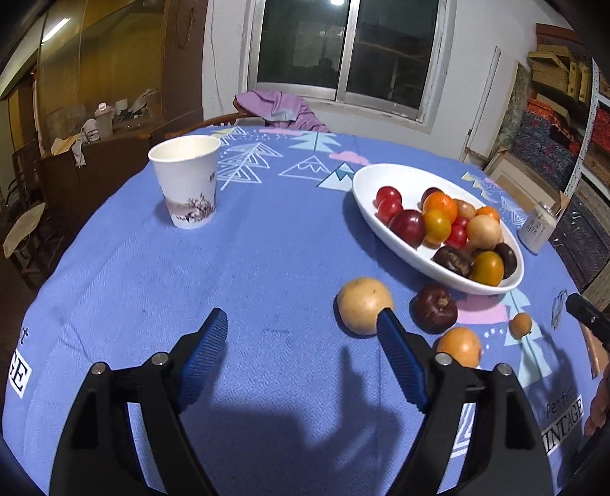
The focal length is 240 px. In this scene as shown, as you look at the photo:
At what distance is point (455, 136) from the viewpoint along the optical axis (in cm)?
113.0

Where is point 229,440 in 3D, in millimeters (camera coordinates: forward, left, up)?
(99, 42, -109)

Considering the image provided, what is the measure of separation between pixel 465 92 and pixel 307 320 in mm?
1603

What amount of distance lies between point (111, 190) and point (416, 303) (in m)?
1.259

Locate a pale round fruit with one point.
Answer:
(362, 303)

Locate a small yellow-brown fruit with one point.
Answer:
(520, 324)

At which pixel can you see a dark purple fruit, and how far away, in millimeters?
(435,308), 160 millimeters

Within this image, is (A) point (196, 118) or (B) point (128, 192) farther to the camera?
(A) point (196, 118)

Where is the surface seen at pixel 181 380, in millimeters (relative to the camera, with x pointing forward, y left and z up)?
(63, 40, -43)

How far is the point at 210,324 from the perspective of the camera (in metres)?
0.096

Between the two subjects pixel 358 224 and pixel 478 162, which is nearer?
pixel 358 224

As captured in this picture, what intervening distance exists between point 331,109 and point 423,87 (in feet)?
2.080

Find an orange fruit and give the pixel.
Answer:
(459, 346)

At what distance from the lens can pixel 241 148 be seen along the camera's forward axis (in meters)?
0.395

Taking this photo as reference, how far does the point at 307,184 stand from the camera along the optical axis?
31.8 cm

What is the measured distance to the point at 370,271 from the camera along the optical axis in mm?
210

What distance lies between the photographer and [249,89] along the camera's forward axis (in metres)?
1.150

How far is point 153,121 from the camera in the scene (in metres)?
0.798

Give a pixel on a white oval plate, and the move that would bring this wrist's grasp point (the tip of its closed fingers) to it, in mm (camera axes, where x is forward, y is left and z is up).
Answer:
[366,183], offset (156, -84, 123)

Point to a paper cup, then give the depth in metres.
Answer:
(187, 181), 0.187 metres

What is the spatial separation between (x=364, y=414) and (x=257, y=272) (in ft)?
0.451

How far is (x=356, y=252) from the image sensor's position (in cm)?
22.7

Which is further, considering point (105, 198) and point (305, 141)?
point (105, 198)
